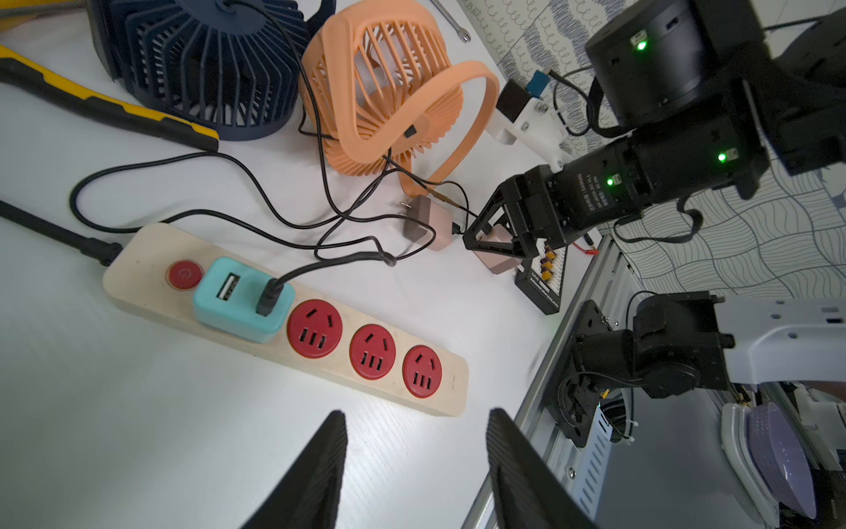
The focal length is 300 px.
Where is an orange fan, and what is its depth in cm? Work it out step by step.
Pixel: (383, 76)
Edges: (328, 161), (443, 40)
Span in the image = sqrt((443 - 328)**2 + (161 - 40)**2) = 167 px
True span ~ 12.8 cm
Depth = focal length * true span / span in the image = 300 * 12.8 / 167 = 23.0 cm
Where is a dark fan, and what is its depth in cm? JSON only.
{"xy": [204, 61], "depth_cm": 18.7}
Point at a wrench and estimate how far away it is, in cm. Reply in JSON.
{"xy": [459, 30], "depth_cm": 52.5}
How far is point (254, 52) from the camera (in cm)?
20.5
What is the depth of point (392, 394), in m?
0.22
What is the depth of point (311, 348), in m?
0.19
